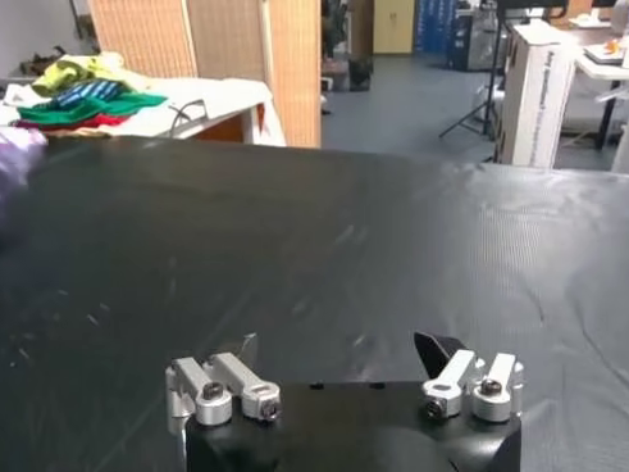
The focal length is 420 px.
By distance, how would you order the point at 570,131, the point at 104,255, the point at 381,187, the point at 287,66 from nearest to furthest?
the point at 104,255
the point at 381,187
the point at 287,66
the point at 570,131

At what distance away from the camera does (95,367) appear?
12.10 inches

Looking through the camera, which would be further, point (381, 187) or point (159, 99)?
point (159, 99)

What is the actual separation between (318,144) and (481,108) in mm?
1554

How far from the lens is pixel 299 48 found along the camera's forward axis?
2.433 m

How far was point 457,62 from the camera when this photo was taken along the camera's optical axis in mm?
6031

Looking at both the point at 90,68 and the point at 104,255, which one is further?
the point at 90,68

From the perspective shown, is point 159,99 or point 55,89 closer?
point 55,89

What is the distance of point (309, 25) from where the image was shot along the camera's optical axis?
8.058 feet

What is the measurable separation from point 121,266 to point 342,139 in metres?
3.098

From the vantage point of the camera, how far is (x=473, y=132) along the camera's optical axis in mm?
3322

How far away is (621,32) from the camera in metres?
2.174

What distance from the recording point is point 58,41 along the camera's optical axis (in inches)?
143.22

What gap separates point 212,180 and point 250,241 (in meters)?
0.197

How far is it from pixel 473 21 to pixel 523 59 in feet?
17.144

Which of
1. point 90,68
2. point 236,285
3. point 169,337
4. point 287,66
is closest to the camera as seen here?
point 169,337

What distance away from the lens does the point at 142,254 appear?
44.4cm

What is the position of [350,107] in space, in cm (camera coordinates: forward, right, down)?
(425.1, 36.1, -129.3)

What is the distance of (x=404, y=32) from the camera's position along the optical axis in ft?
23.397

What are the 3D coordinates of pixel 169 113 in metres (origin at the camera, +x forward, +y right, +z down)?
(1.009, -0.346, -0.292)

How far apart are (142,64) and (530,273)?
248.4 centimetres

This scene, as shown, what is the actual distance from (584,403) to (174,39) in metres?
2.562

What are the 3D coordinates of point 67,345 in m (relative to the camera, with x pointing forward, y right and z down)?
(0.329, -0.194, 0.086)
